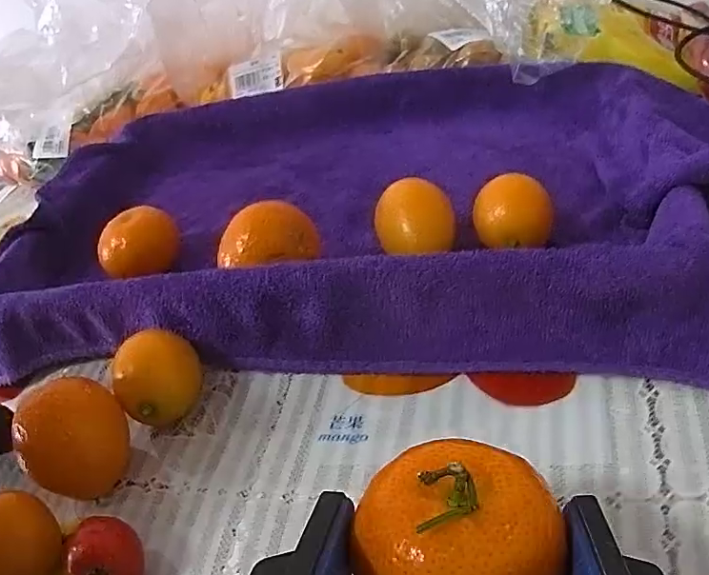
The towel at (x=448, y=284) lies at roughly 18 cm from the camera.
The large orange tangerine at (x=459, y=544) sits 9 cm from the camera.
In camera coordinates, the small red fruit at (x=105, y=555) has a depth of 15 cm.
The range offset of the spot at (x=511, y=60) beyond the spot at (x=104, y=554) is 17 cm.
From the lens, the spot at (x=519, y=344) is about 18 cm away.
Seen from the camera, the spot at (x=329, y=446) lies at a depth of 18 cm.
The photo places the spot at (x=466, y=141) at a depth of 33 cm.
